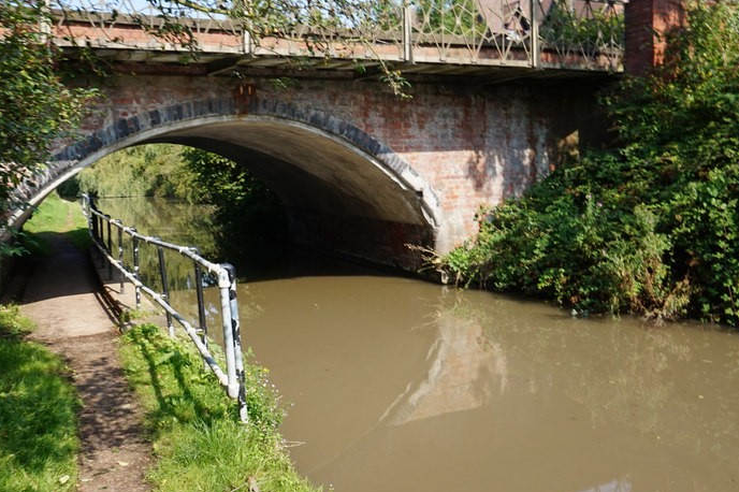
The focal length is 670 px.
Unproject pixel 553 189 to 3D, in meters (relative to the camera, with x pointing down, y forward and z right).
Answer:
(-0.92, 11.10, 2.92)

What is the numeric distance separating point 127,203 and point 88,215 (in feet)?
67.5

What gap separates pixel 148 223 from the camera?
2088 cm

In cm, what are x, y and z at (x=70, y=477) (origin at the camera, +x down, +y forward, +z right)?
(116, 332, -150)

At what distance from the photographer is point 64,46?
672 cm

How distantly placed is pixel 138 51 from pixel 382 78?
10.1 ft

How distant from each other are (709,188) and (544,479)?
16.8 ft

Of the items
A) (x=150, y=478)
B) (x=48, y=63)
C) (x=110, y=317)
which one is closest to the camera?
(x=150, y=478)

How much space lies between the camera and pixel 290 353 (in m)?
7.53

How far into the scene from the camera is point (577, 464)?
489 centimetres

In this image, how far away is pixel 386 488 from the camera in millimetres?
4475

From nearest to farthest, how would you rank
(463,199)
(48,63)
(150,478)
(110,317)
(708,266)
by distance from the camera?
1. (150,478)
2. (48,63)
3. (110,317)
4. (708,266)
5. (463,199)

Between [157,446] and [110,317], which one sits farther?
[110,317]

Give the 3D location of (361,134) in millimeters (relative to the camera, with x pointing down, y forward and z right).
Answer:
(-1649, 9916, -128)

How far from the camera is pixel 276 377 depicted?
6630 mm

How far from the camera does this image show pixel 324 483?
14.7 ft

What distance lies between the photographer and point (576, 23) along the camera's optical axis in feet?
34.9

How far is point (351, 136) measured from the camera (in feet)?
32.3

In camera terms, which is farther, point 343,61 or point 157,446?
point 343,61

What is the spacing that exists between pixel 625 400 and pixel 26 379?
483cm

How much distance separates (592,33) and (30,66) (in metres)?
8.88

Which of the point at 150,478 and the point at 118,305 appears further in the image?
the point at 118,305

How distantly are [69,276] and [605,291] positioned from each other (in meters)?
7.64
